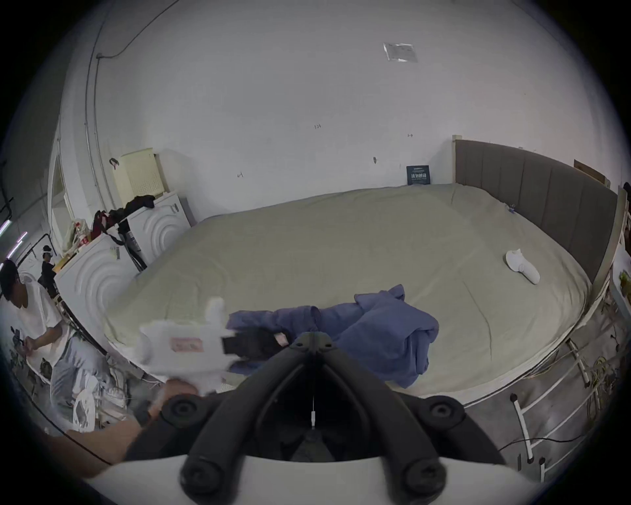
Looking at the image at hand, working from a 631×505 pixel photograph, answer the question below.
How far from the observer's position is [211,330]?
0.189m

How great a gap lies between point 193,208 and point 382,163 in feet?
5.433

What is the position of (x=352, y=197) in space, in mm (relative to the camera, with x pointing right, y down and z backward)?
(218, -331, -1063)

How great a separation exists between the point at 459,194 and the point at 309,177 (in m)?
0.973

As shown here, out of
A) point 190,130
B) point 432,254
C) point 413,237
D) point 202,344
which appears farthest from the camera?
point 190,130

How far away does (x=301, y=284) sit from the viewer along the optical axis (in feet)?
1.609

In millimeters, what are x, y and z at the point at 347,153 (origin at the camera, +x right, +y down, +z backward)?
(216, -677, -1141)

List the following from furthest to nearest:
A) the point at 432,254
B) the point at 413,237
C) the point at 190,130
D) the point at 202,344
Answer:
the point at 190,130, the point at 413,237, the point at 432,254, the point at 202,344

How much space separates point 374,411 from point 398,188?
4.036ft

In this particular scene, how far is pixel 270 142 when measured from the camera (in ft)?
3.749

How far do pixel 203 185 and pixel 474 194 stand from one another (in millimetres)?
1931

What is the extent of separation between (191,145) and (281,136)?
2.657ft

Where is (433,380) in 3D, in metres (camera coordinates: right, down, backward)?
(0.193, 0.209, -0.217)

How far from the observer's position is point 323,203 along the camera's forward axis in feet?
3.446

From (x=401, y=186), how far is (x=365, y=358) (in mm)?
1156

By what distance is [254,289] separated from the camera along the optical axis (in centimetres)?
50.9

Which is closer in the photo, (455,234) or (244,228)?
(455,234)

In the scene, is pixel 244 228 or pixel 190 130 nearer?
pixel 244 228

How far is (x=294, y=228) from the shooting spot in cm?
81.1

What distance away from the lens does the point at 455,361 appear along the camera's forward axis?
0.228 m

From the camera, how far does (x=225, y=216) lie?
130.9 cm

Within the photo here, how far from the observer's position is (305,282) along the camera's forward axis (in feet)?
1.616

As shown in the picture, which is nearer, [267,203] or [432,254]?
[432,254]
